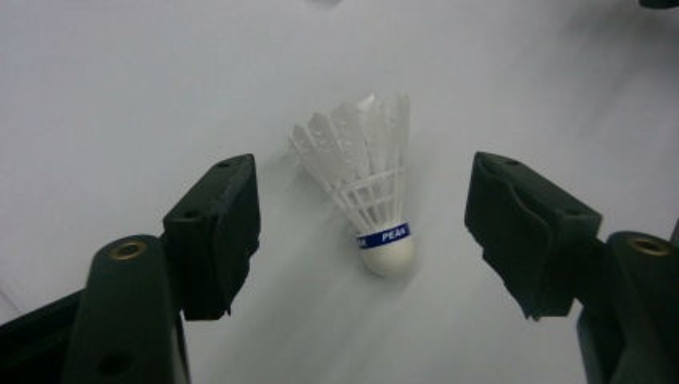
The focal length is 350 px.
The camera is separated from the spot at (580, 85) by 24.2 centimeters.
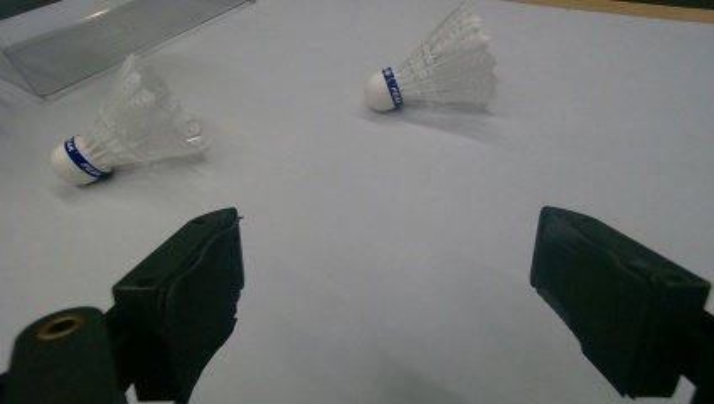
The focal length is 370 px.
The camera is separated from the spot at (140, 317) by 6.2 centimeters.
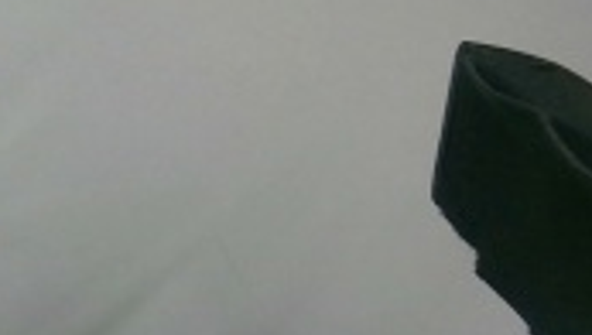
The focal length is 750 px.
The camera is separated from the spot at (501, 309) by 18.9 centimeters.
